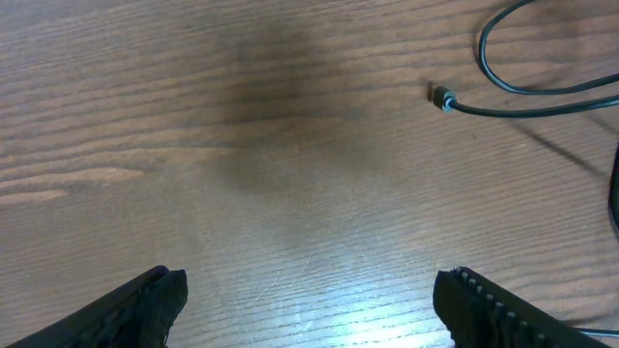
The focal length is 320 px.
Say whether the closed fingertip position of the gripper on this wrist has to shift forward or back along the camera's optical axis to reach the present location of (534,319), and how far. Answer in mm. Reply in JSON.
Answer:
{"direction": "back", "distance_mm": 33}

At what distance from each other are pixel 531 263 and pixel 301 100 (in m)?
0.216

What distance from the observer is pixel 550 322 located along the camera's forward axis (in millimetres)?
62

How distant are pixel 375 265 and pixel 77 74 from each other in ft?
0.918

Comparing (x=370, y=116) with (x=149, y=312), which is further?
(x=370, y=116)

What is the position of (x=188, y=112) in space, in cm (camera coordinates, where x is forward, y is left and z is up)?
(24.7, 9.8, 4.9)

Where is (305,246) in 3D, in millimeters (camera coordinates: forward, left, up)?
(238, 5, -55)

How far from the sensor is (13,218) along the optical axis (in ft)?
0.788

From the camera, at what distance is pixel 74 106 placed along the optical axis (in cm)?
24.8

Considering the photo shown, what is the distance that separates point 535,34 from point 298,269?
267 millimetres

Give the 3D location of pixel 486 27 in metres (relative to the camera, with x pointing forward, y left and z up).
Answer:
(0.251, -0.140, 0.118)

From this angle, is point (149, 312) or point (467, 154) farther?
point (467, 154)

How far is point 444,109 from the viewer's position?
245 mm

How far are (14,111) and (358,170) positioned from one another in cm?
27.7

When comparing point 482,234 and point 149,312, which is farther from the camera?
point 482,234

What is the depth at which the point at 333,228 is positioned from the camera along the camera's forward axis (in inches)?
9.40

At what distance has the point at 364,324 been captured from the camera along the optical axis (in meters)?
0.232

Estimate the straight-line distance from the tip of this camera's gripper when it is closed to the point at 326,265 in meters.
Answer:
0.146

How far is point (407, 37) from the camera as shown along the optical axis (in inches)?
9.92

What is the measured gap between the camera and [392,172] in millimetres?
242

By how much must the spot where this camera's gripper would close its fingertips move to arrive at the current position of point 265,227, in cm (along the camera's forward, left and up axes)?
(14.4, 3.4, -0.7)

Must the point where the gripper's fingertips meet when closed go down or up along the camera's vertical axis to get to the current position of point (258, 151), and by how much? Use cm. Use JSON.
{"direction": "up", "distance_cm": 5.2}

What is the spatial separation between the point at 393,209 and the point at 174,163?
17.2 cm

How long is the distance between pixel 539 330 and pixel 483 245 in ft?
0.656

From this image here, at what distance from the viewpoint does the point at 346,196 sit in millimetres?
241
